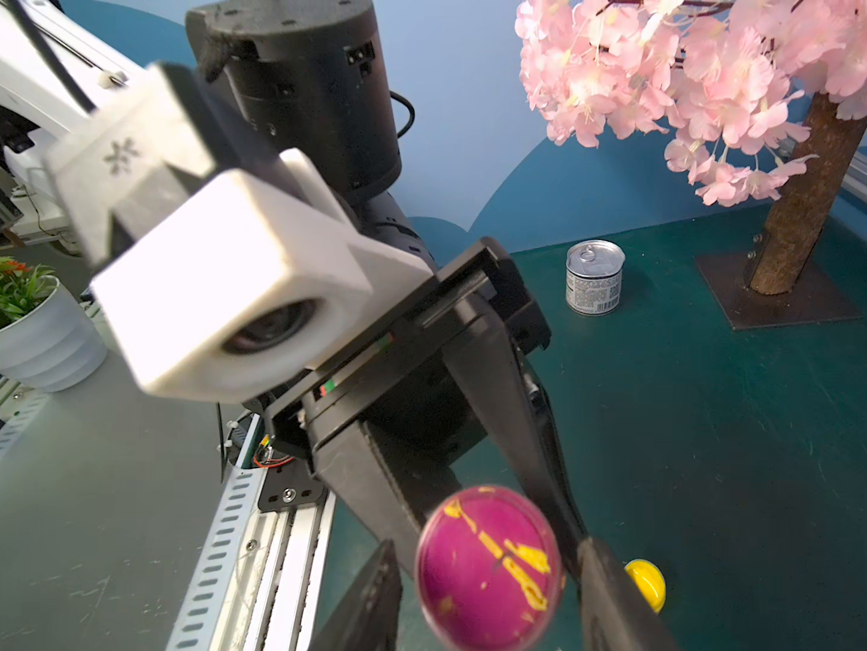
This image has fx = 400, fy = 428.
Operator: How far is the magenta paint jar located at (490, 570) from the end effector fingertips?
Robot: roughly 0.5 centimetres
